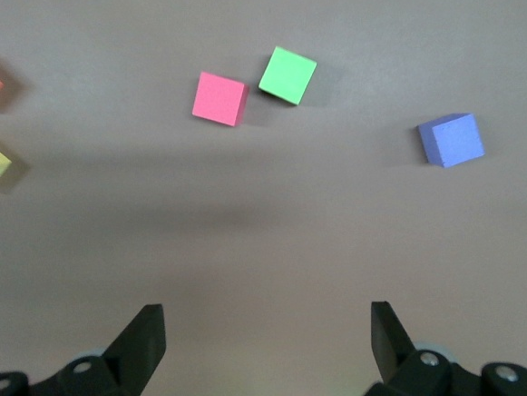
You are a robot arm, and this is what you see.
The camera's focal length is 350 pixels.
(1) If something is placed just right of the purple block near (450, 137) in the picture, is it on the side of the purple block near (450, 137) that faces the green block near (285, 80)?
Solution: no
(2) With x counting up from the image's left edge, would assigning the purple block near (450, 137)'s x to the deep pink block near (220, 96) by mistake give an x that is too small or too large?
Solution: too large
